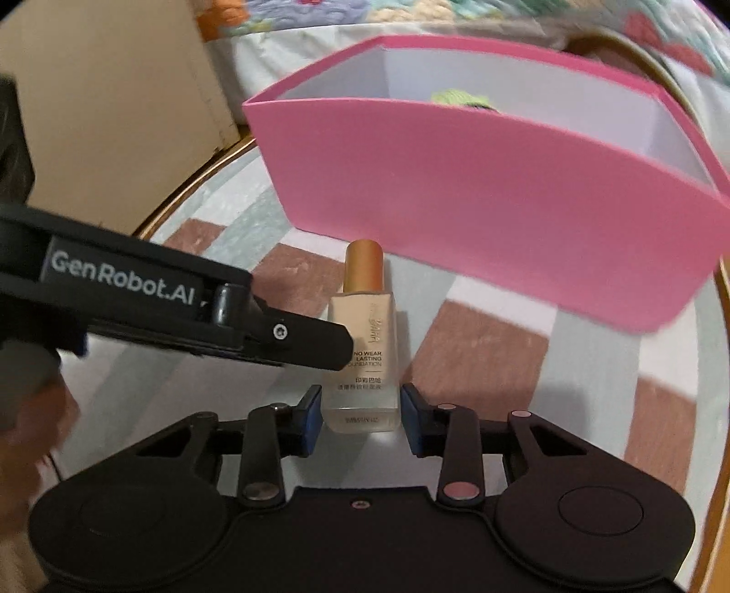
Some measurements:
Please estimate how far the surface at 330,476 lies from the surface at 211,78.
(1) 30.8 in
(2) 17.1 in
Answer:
2
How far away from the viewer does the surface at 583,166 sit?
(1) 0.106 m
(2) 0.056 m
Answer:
1
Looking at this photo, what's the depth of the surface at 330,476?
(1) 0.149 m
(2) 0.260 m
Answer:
1
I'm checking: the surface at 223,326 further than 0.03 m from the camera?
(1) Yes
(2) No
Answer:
1
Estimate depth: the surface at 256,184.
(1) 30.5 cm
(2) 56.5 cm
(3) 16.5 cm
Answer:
1
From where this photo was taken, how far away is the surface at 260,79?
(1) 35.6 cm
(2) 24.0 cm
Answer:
1
